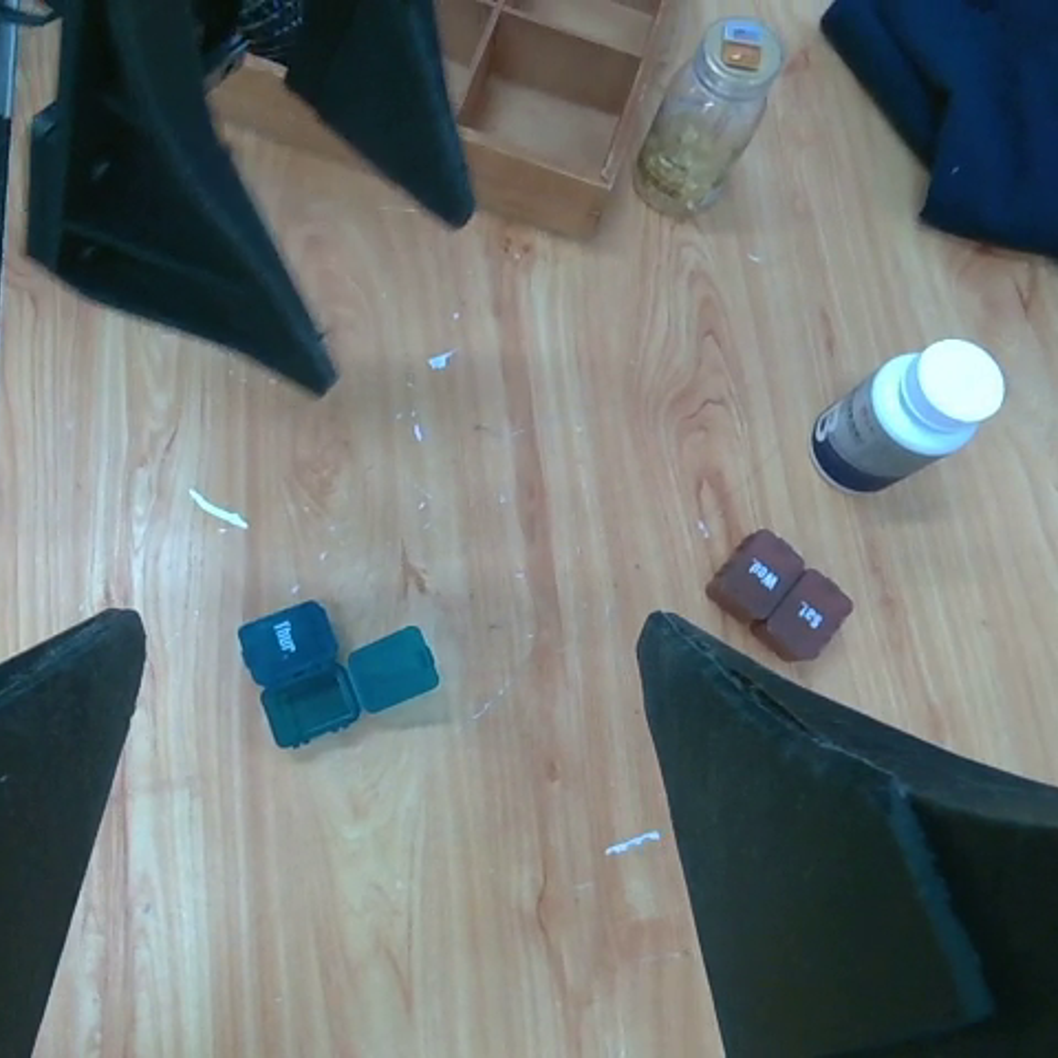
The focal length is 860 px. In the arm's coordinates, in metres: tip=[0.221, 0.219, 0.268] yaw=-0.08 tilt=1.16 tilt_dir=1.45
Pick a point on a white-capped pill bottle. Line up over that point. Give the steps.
White-capped pill bottle: at (924, 402)
Where the gripper would land: (358, 725)
Gap right in the picture ≈ 0.240 m
Gap up in the picture ≈ 0.134 m
Picture right, in the arm's axes = (cos(yaw), sin(yaw)) = (cos(-0.08), sin(-0.08)) = (0.997, -0.080)
Picture up, in the arm's axes = (-sin(yaw), cos(yaw)) = (0.080, 0.997)
Move = gap right * picture right + gap up * picture up = 0.240 * (0.997, -0.080) + 0.134 * (0.080, 0.997) = (0.250, 0.114) m
New position = tip + move = (0.221, 0.219) + (0.250, 0.114) = (0.471, 0.333) m
Length of the move = sqrt(0.250^2 + 0.114^2) = 0.275 m
Lined up to begin with (within 0.02 m)? 0.275 >= 0.02, so no
